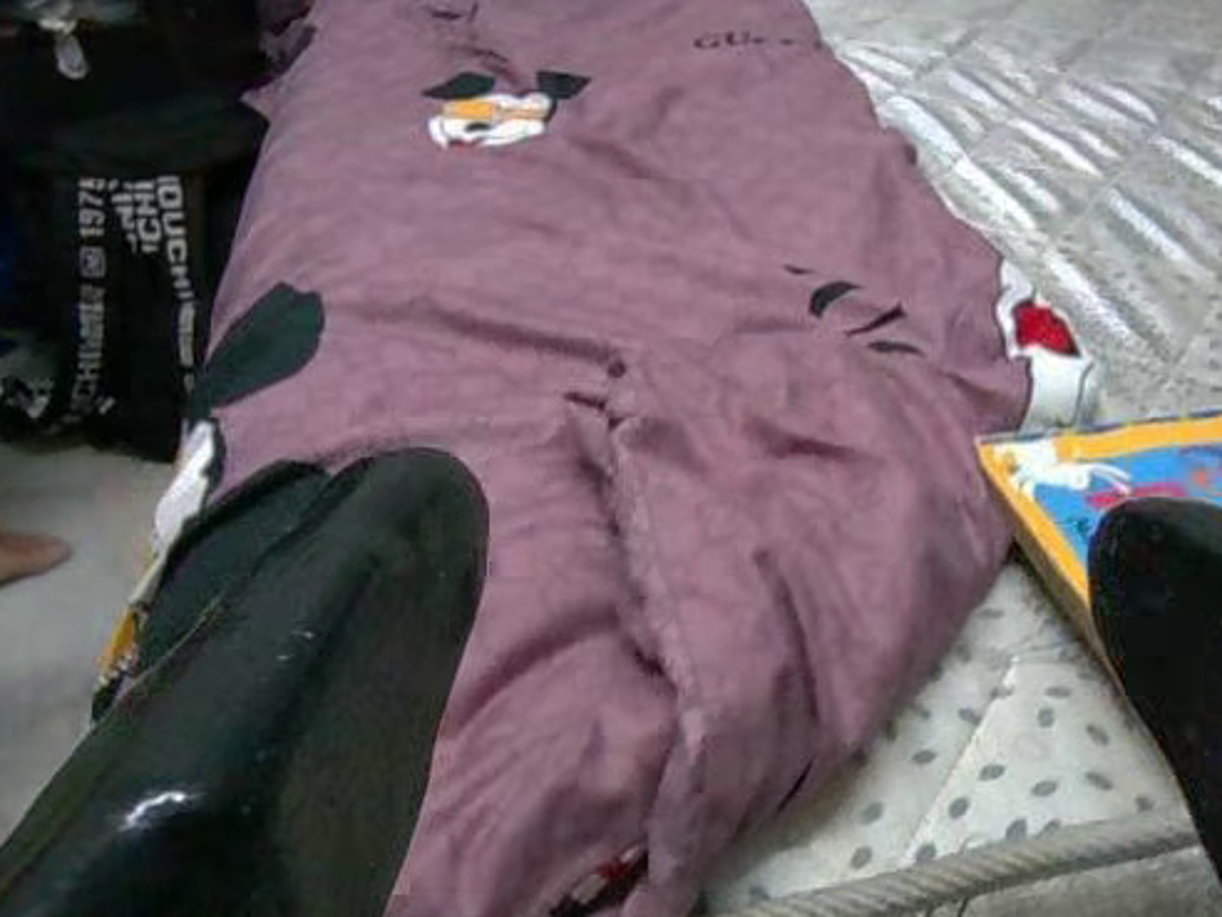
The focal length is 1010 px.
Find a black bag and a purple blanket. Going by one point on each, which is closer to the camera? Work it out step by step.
Black bag: pixel (127, 195), depth ≈ 95.2 cm
Purple blanket: pixel (614, 247), depth ≈ 52.9 cm
Comparison: 52.9 < 95.2
Closer: purple blanket
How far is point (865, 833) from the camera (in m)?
0.30
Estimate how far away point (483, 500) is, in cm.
10.6
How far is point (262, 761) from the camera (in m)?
0.06
